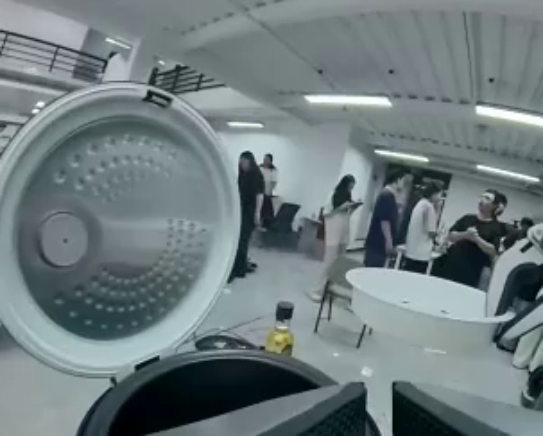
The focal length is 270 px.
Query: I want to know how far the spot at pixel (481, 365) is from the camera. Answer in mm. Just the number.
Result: 1773
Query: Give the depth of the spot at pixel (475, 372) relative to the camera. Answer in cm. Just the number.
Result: 167.6
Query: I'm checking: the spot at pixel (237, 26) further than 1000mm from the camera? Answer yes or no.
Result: yes
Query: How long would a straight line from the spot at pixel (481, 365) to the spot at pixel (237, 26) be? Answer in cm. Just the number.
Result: 419.6
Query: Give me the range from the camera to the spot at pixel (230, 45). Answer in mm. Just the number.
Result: 3271
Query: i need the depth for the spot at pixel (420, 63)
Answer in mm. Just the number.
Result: 2467
